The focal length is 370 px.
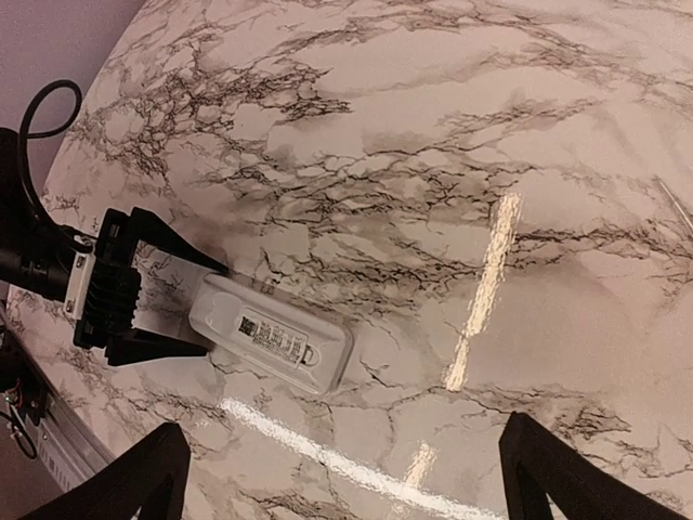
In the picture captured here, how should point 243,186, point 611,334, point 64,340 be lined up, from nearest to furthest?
point 611,334 → point 243,186 → point 64,340

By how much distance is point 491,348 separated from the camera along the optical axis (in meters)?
0.210

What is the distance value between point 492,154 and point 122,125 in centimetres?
45.5

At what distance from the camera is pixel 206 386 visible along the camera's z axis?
0.278 metres

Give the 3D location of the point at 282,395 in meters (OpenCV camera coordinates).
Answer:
(-0.040, 0.099, 0.252)

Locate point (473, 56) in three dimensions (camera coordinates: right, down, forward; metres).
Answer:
(0.110, -0.163, 0.261)

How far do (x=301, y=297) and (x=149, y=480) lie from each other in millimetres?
198

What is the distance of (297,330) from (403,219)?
0.103 metres

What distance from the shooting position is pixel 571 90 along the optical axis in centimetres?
22.5

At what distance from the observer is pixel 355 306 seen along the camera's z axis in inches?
9.79

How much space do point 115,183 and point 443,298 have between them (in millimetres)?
396

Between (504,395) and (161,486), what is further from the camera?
(504,395)

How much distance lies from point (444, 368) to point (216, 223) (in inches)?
8.64

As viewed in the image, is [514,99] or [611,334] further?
[514,99]

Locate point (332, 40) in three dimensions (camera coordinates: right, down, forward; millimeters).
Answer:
(-5, -209, 320)

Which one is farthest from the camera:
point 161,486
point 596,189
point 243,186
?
point 243,186

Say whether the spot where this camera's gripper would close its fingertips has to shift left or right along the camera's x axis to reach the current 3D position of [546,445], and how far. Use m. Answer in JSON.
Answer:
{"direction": "right", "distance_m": 0.048}

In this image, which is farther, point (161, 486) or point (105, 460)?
point (105, 460)

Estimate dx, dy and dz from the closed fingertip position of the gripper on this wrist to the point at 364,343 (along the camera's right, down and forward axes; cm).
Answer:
(1.5, 0.5, 14.6)

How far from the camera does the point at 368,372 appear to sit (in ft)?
0.770

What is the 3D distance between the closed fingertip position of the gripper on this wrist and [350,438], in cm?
15.0

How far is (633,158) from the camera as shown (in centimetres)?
19.7

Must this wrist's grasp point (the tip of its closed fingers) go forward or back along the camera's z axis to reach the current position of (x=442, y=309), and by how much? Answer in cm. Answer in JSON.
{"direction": "forward", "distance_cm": 13.3}

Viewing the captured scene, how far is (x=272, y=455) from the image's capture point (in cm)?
24.3

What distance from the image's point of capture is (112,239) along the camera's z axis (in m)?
0.224

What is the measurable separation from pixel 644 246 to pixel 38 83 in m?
0.853

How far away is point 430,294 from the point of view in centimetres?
23.2
